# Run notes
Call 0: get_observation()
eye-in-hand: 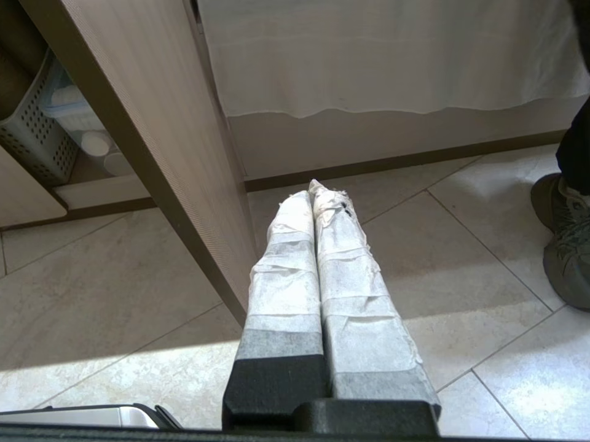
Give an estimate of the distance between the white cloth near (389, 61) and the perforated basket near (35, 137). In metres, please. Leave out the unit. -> 0.722
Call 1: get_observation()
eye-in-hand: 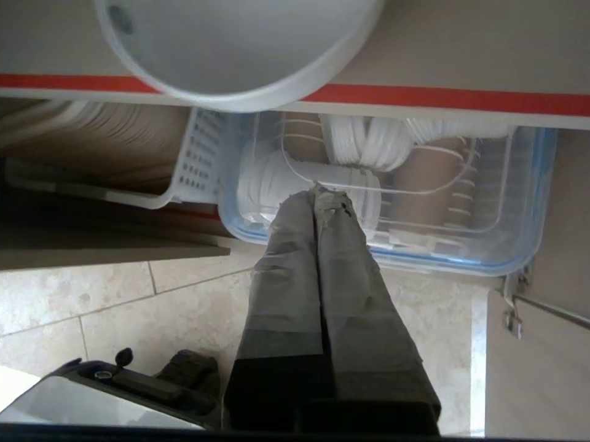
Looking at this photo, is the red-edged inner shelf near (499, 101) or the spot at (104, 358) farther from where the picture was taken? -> spot at (104, 358)
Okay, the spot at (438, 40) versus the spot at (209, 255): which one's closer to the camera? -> spot at (438, 40)
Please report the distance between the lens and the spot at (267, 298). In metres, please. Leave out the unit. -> 0.089
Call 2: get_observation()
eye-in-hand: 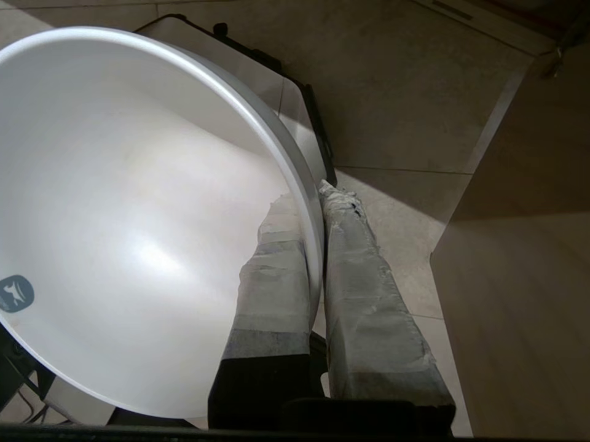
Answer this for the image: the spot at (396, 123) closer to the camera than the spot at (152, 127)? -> Nope.
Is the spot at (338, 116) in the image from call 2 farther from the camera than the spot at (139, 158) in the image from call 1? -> Yep.
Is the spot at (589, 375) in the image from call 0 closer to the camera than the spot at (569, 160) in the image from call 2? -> Nope.
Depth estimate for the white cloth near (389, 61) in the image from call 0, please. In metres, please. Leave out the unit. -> 0.649
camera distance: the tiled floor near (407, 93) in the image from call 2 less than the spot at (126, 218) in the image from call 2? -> Nope.
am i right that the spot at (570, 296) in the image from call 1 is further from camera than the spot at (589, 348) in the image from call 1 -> Yep.
